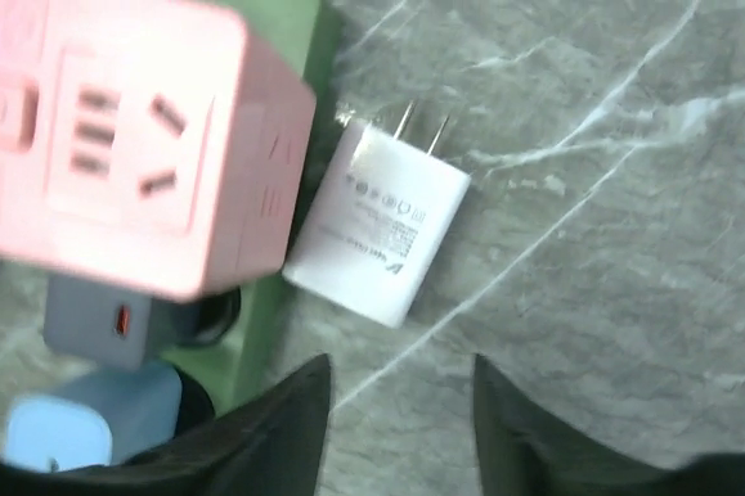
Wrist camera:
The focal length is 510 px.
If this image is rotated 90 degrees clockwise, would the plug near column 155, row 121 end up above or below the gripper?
above

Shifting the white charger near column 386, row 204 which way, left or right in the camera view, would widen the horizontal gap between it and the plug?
right

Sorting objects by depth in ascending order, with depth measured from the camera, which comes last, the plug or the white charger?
the white charger

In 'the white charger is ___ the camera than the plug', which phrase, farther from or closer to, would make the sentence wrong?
closer to

